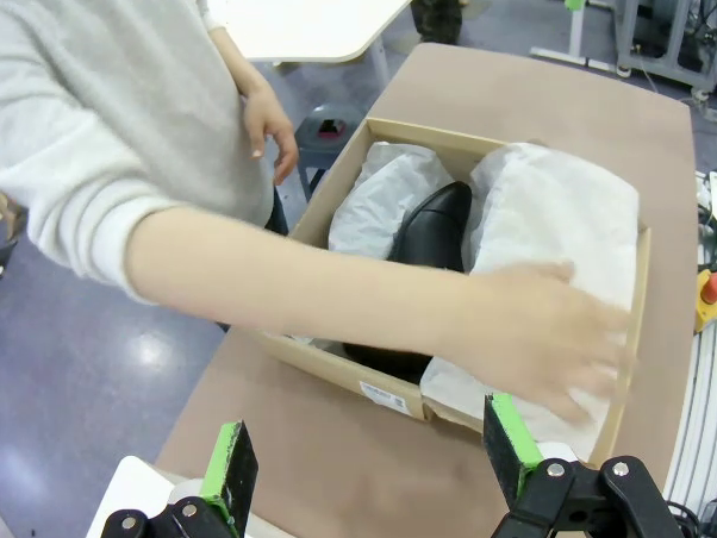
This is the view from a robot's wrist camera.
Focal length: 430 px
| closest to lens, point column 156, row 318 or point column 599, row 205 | Point column 599, row 205. |
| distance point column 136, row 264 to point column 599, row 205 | 19.6 inches. |
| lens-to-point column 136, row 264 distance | 12.0 inches. |
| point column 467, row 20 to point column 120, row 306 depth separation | 20.9 inches. |
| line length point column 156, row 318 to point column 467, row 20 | 98.9 inches. |
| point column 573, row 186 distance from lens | 18.7 inches. |
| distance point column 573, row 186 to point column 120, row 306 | 79.6 inches. |
